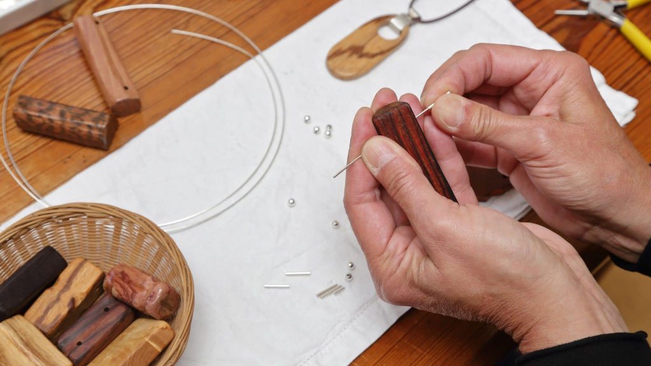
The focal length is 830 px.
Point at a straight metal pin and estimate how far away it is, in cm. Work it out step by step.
Position in the image: (360, 155)
Opposite edges: (332, 176), (449, 92)
Size in pixels = √((449 − 332)² + (176 − 92)²) = 144 px
Actual size ≈ 8.4 cm
Distance = focal length × actual size ÷ size in pixels = 830 × 8.4 ÷ 144 = 48.4 cm
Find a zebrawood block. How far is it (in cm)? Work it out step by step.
Position in the image: (64, 122)
Opposite edges: (14, 109), (114, 134)
Size in pixels = √((114 − 14)² + (134 − 109)²) = 103 px
Actual size ≈ 6.6 cm
Distance = focal length × actual size ÷ size in pixels = 830 × 6.6 ÷ 103 = 53.2 cm
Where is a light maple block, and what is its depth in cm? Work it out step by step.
Position in the image: (66, 298)
Opposite edges: (38, 328), (96, 266)
Size in pixels = √((96 − 38)² + (328 − 266)²) = 85 px
Actual size ≈ 4.8 cm
Distance = focal length × actual size ÷ size in pixels = 830 × 4.8 ÷ 85 = 46.9 cm
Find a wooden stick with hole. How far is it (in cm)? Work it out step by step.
Position in the image: (107, 67)
Opposite edges: (81, 16), (130, 114)
Size in pixels = √((130 − 81)² + (114 − 16)²) = 110 px
Actual size ≈ 7.2 cm
Distance = focal length × actual size ÷ size in pixels = 830 × 7.2 ÷ 110 = 54.3 cm
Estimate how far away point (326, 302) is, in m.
0.514
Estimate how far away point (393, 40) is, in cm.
58.5
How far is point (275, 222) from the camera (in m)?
0.534
